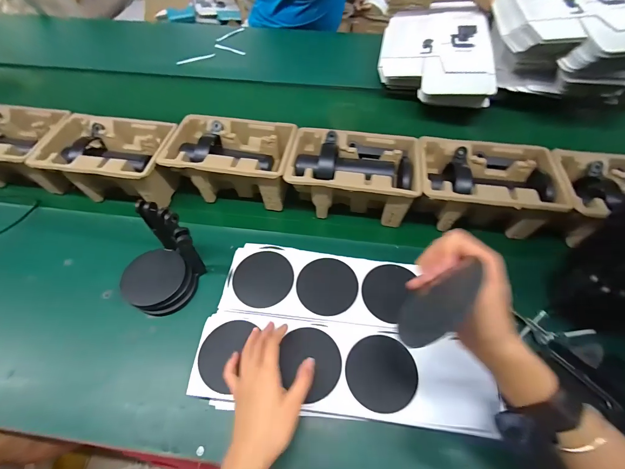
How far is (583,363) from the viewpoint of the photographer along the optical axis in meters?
0.41

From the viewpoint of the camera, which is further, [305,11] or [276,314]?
[305,11]

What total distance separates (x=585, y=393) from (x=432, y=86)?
65.8cm

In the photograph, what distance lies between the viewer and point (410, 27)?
87.2cm

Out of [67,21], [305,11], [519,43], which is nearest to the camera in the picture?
[519,43]

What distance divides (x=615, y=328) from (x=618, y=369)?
0.12 meters

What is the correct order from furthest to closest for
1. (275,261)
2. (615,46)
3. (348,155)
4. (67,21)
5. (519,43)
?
1. (67,21)
2. (519,43)
3. (615,46)
4. (348,155)
5. (275,261)

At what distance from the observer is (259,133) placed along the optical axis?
0.61 m

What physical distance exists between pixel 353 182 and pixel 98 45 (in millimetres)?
1365

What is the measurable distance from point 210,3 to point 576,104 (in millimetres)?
1943

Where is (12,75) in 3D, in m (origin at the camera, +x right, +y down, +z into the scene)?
(-1.127, -0.594, 1.147)

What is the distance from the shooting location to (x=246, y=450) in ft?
1.03

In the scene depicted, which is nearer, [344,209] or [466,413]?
[466,413]

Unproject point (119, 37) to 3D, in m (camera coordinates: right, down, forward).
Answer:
(-0.828, -0.844, 1.308)

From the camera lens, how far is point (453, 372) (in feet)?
1.35

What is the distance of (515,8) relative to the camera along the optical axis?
75.6 cm

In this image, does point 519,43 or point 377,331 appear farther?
point 519,43

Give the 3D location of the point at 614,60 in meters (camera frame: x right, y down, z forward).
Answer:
(0.645, -0.372, 0.652)

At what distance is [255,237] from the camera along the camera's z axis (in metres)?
0.56

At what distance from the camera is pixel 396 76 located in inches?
30.51

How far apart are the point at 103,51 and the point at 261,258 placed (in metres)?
1.32

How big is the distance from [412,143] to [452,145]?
6.9 centimetres

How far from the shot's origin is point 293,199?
2.051 ft
